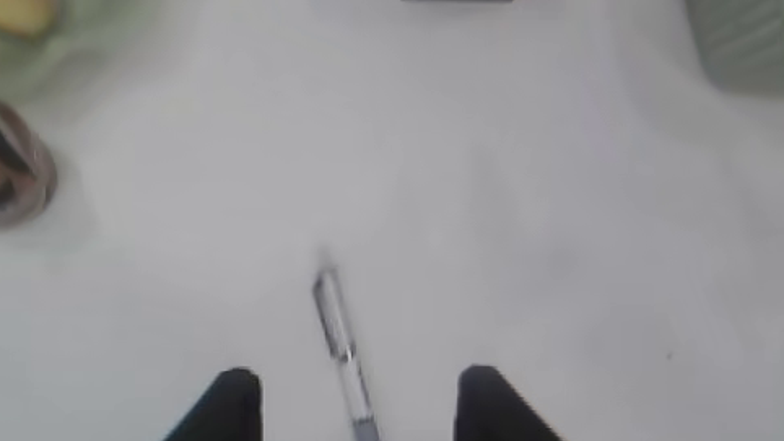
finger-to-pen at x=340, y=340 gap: 12 in
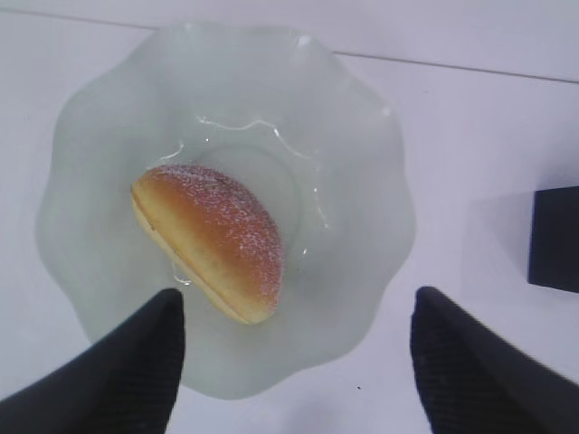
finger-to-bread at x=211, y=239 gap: 5 in
